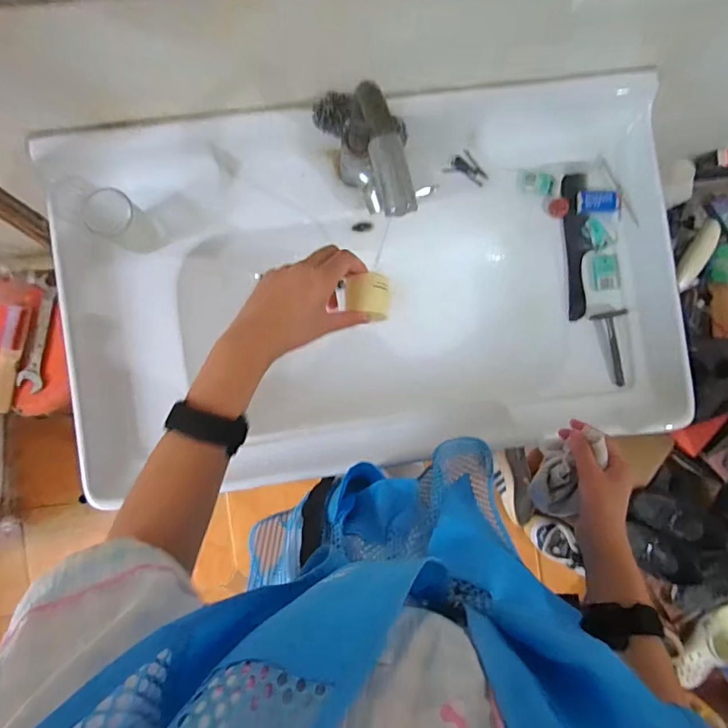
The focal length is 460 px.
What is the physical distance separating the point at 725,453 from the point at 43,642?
1463mm

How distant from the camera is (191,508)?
360mm

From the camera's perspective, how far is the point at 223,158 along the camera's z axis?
23.67 inches

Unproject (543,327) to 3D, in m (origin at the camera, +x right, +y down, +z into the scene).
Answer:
(0.258, -0.052, 0.658)

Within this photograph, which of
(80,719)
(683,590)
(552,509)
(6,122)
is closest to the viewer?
(80,719)

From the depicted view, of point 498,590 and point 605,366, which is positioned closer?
point 498,590

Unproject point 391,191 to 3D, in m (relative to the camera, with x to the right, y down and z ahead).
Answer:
(0.024, -0.149, 0.395)

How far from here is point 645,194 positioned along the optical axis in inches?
24.03

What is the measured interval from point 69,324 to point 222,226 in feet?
0.76

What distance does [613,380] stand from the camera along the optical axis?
2.078 ft

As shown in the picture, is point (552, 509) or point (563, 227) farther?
point (563, 227)

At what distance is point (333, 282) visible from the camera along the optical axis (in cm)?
42.6

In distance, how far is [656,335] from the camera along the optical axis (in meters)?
0.61

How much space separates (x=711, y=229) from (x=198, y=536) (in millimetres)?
1073

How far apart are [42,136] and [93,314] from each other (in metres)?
0.22

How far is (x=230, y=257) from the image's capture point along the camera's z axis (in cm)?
64.0

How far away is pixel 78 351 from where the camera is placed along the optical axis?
57.4 cm

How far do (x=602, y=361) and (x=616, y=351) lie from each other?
0.081ft

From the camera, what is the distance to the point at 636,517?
1150mm

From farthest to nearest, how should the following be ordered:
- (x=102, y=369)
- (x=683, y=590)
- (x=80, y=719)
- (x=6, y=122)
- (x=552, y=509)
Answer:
(x=683, y=590)
(x=6, y=122)
(x=102, y=369)
(x=552, y=509)
(x=80, y=719)

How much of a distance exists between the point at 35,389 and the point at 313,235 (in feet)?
2.19

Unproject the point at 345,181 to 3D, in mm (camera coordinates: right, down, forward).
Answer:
(-26, -256, 640)

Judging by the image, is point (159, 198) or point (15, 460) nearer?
point (159, 198)
